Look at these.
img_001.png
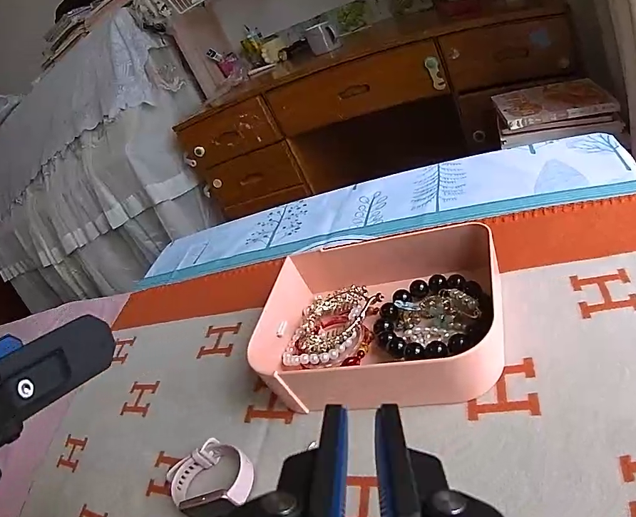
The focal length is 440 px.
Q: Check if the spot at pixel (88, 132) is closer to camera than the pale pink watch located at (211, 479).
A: No
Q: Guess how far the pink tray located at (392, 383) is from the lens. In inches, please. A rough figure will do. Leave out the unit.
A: 10
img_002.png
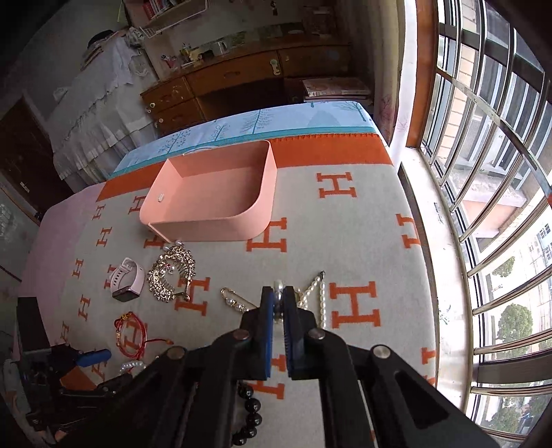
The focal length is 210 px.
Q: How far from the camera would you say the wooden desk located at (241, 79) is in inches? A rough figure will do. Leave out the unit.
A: 32
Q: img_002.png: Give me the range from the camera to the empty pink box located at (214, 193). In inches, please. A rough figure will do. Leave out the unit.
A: 11
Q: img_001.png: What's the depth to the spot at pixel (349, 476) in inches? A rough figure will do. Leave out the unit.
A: 10
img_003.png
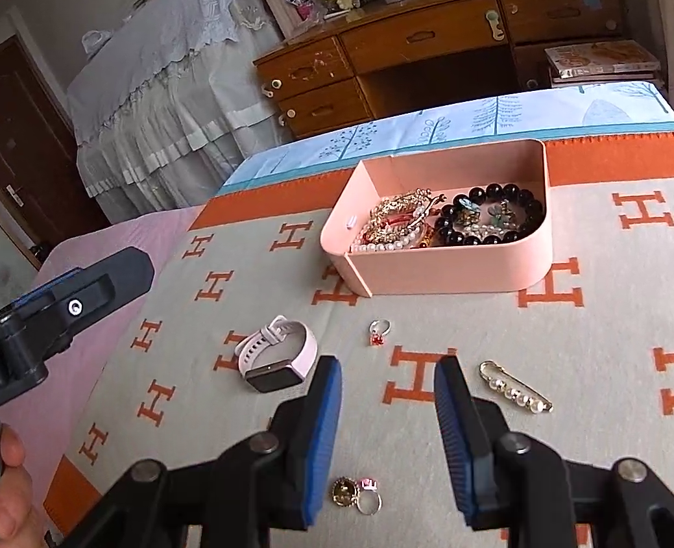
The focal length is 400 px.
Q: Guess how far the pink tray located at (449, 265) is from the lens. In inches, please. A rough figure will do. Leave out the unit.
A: 10
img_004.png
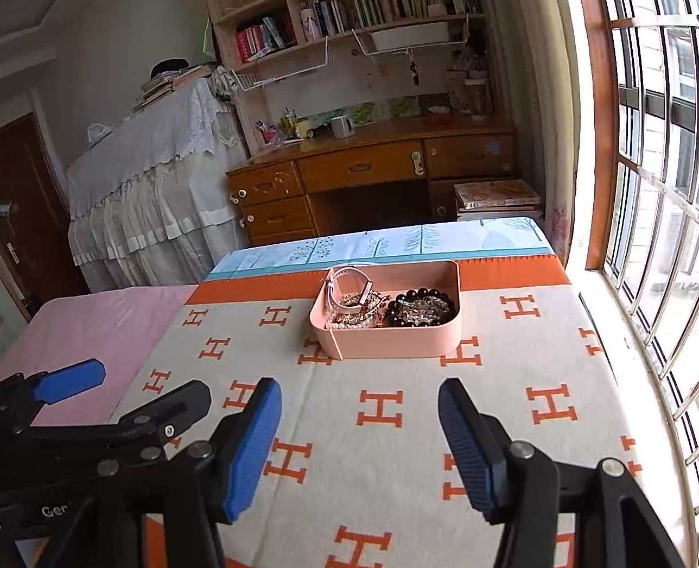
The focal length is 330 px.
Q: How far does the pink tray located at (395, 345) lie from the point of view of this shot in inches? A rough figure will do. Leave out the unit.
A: 14
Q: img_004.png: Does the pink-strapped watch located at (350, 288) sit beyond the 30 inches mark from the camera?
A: No
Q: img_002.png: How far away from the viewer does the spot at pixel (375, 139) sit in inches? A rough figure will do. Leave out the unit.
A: 11
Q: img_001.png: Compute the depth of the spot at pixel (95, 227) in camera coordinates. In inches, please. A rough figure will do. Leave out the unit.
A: 60
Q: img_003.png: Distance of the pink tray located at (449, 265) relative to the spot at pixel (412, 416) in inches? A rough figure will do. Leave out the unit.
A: 4
